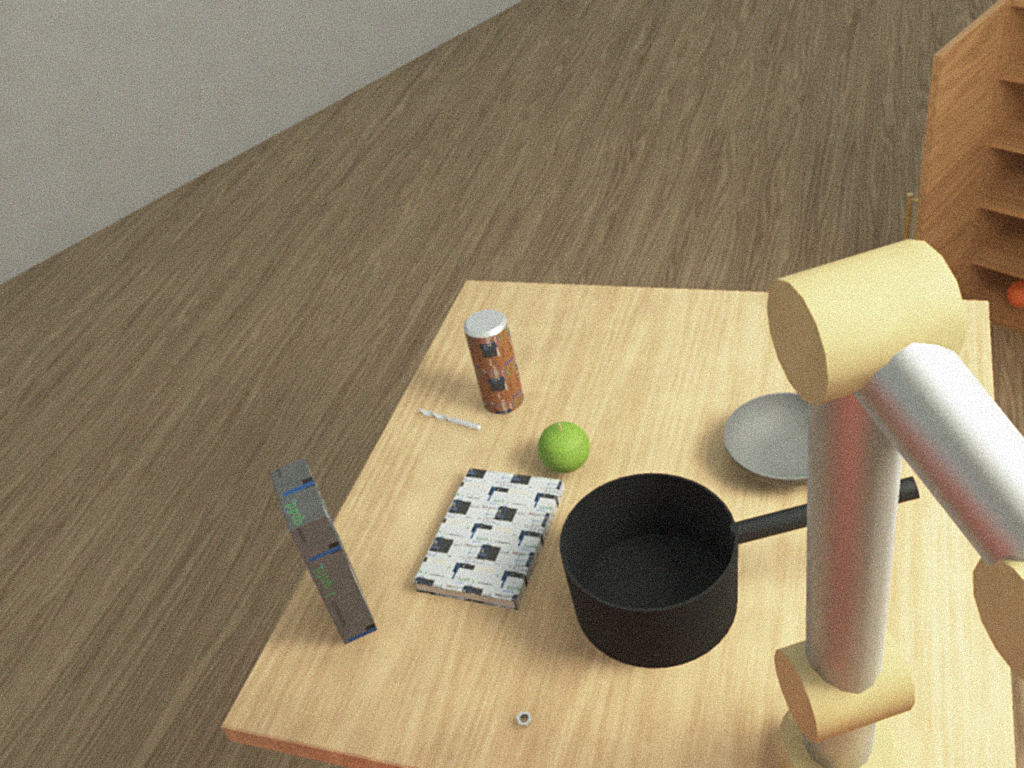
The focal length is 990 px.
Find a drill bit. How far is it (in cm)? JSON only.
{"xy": [452, 420], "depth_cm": 125.9}
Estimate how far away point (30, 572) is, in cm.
214.9
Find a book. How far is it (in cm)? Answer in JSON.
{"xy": [490, 538], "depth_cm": 109.0}
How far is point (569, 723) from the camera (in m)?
0.925
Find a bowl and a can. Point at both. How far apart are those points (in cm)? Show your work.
Bowl: pixel (770, 438), depth: about 114.5 cm
Can: pixel (494, 361), depth: about 119.9 cm
Difference across the image: about 33.1 cm
Depth difference = 119.9 - 114.5 = 5.4 cm
Straight-line distance = sqrt(difference across the image^2 + depth difference^2) = sqrt(33.1^2 + 5.4^2) = 33.5 cm
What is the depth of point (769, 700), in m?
0.908
